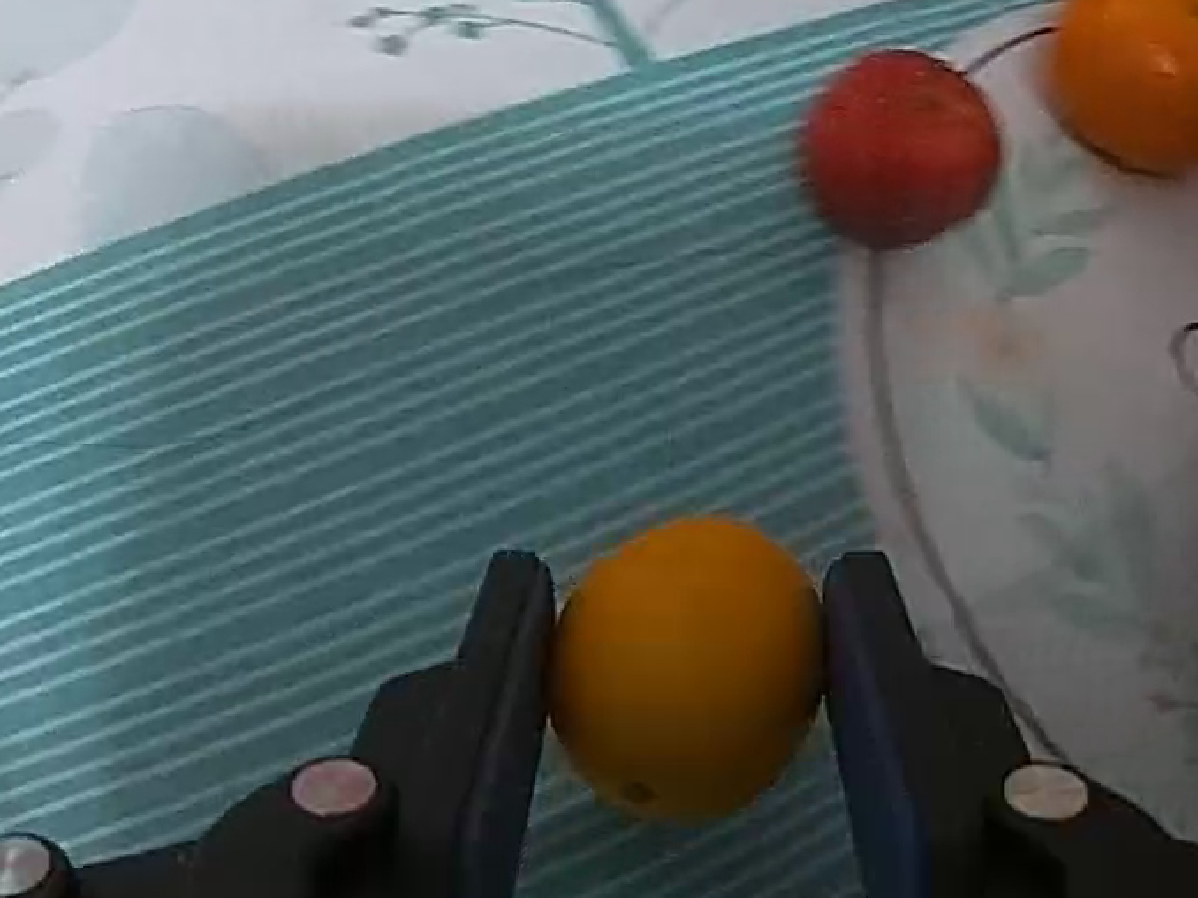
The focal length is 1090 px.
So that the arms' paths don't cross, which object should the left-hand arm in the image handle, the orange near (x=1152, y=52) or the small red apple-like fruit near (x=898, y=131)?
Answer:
The small red apple-like fruit
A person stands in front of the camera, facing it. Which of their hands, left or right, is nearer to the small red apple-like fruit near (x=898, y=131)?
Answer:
Left
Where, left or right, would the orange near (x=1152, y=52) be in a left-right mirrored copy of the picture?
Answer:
Left
